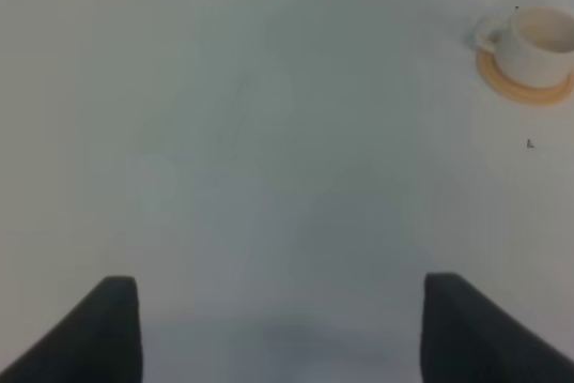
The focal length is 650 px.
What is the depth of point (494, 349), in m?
0.092
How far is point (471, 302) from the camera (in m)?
0.107
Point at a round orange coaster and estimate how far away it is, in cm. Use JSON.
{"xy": [546, 96], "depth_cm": 47.8}
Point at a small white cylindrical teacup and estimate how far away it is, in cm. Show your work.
Location: (537, 45)
Edges: (530, 8), (530, 87)
Span in pixels = 87 − 8 = 79 px
Actual span ≈ 5.8 cm
Depth = focal length × actual span ÷ span in pixels = 650 × 5.8 ÷ 79 = 47.7 cm
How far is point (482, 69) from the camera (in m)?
0.496
